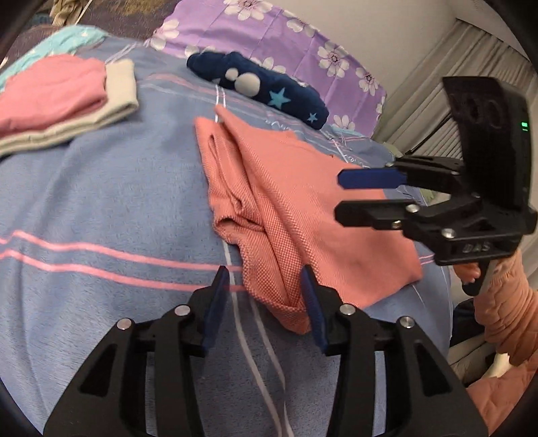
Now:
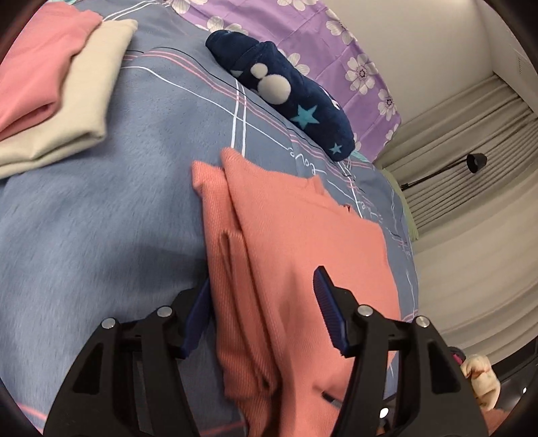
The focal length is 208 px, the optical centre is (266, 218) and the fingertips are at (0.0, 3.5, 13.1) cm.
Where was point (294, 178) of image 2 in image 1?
[268, 129]
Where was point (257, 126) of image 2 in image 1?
[235, 107]
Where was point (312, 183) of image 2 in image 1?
[285, 133]
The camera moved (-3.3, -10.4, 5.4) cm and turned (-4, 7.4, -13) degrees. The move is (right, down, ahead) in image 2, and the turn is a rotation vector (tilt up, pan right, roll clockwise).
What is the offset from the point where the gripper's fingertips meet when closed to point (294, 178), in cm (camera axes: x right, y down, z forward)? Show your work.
Match in image 1: (268, 129)
Lens distortion: too large to triangulate
Estimated depth ≈ 21.7 cm
Right of the camera = (x - centre x) * depth / focal length = (294 - 266) * 21.7 / 208 = 2.9 cm
Down from the camera = (y - centre y) * depth / focal length = (178 - 218) * 21.7 / 208 = -4.2 cm
From the fingertips = (right, down, depth) - fingertips = (2.9, -4.2, 21.7) - (0.0, 3.5, 13.1) = (2.9, -7.7, 8.6) cm
Between the fingers? no
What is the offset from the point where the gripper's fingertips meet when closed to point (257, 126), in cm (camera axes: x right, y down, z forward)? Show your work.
Match in image 1: (235, 107)
Lens distortion: too large to triangulate
Estimated depth ≈ 23.1 cm
Right of the camera ≈ -1.1 cm
Down from the camera ≈ -11.0 cm
From the fingertips = (right, down, depth) - fingertips = (-1.1, -11.0, 23.1) - (0.0, 3.5, 13.1) = (-1.1, -14.5, 10.0) cm
Between the fingers? no
